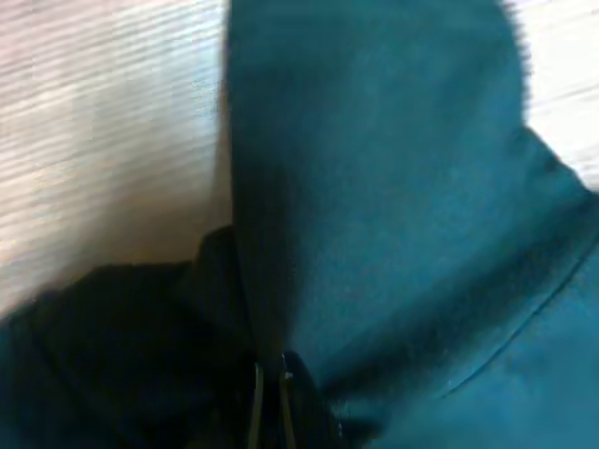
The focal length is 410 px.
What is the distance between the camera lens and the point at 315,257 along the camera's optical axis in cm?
13.0

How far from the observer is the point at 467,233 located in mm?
141

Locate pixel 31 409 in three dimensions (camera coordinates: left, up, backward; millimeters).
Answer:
(83, -58, -120)

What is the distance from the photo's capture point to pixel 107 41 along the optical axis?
129mm

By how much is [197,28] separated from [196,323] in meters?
0.096

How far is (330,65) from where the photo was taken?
0.420 feet

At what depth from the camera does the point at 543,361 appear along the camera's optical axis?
14.7 cm

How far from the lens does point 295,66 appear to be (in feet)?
0.418

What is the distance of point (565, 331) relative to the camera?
147 mm

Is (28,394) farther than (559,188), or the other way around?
(559,188)

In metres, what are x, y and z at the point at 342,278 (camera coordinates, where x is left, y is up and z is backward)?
(-0.014, -0.018, -0.132)

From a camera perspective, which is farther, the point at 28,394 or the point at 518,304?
the point at 518,304

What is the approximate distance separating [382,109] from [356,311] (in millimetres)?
66

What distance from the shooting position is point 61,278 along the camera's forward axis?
5.16 inches

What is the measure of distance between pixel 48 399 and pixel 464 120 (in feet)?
0.529

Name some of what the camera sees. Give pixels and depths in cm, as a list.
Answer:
- black T-shirt (398, 187): 13.4 cm

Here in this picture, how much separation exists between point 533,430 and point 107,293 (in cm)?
15.7
